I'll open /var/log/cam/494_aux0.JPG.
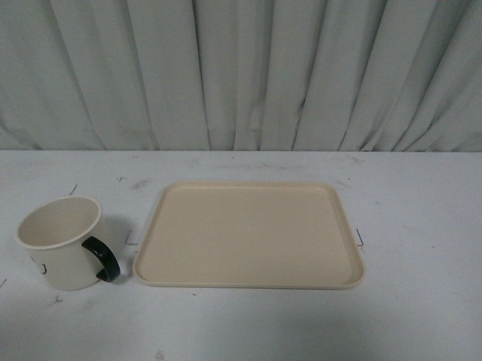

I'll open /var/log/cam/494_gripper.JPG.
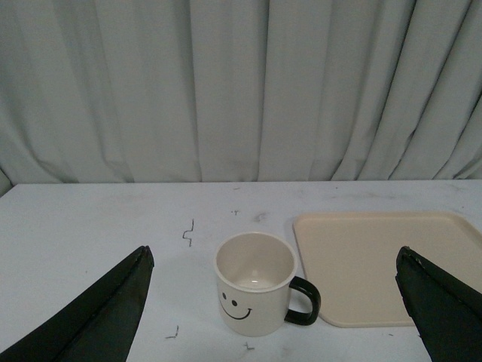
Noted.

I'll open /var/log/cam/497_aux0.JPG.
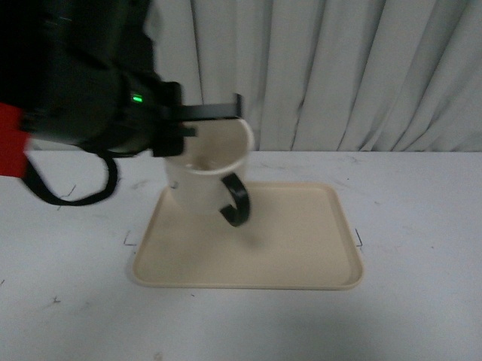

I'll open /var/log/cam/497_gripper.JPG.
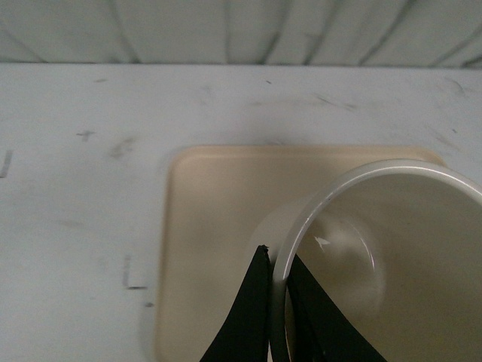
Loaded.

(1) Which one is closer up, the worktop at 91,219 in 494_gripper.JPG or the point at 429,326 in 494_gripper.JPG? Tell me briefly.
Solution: The point at 429,326 in 494_gripper.JPG.
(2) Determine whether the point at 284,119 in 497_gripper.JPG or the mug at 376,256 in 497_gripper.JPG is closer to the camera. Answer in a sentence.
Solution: That's the mug at 376,256 in 497_gripper.JPG.
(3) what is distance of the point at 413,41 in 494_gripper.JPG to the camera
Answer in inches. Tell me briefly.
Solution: Around 18.5 inches.
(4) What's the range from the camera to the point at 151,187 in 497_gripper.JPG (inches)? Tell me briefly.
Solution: Somewhere near 12.1 inches.
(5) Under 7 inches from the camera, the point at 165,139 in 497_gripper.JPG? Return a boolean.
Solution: false
